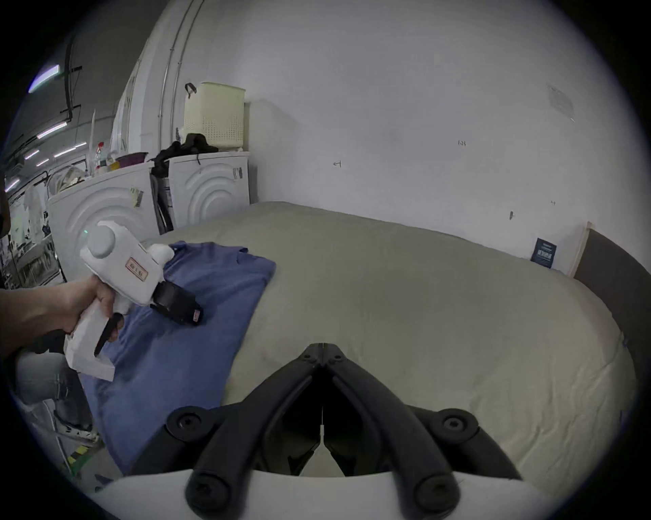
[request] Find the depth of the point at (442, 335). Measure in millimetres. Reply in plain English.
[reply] Looking through the camera, the point at (442, 335) is about 268 mm away.
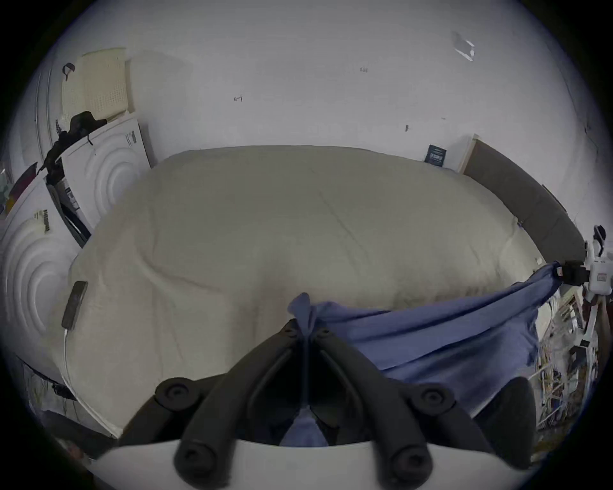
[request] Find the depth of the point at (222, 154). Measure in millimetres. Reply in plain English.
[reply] Looking through the camera, the point at (222, 154) is about 762 mm away.
